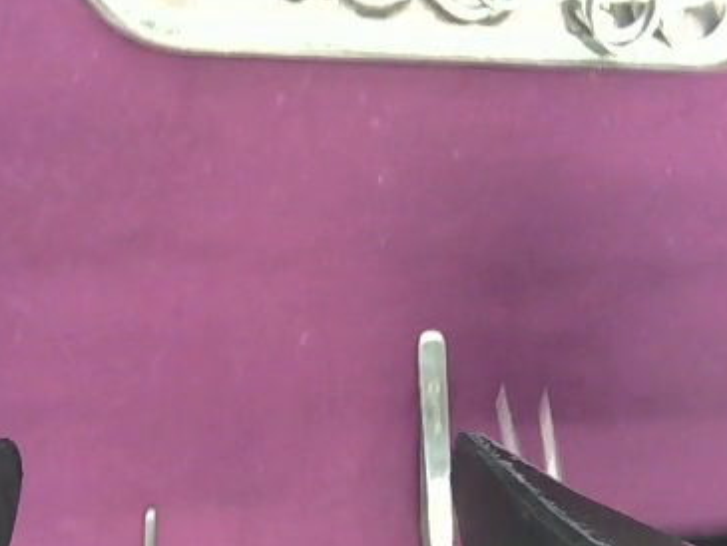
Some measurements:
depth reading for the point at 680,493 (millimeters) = 330
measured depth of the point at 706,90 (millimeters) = 293
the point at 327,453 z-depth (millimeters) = 286
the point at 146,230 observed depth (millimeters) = 252
